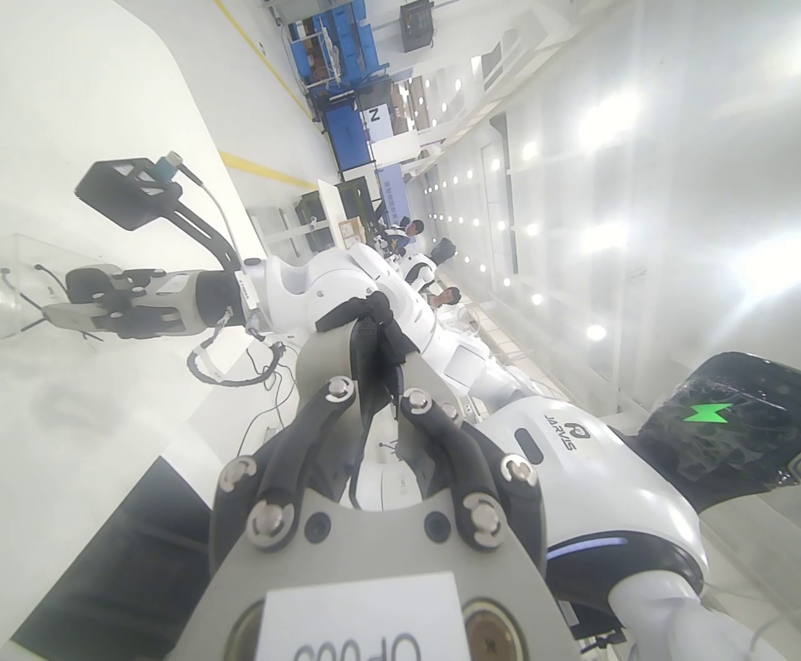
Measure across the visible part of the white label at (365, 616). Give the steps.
Physical size ≈ 3.3 cm
Endpoints: (263, 616), (461, 616)
Size in pixels = 461 - 263 = 198 px
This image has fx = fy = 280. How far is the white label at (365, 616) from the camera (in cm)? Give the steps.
Depth = focal length * physical size / size in pixels = 280 * 3.3 / 198 = 4.7 cm
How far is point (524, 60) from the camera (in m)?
4.110
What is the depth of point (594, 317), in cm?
412.5
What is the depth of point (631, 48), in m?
2.988
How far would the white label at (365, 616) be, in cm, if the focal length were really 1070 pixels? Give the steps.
Depth = focal length * physical size / size in pixels = 1070 * 3.3 / 198 = 17.8 cm
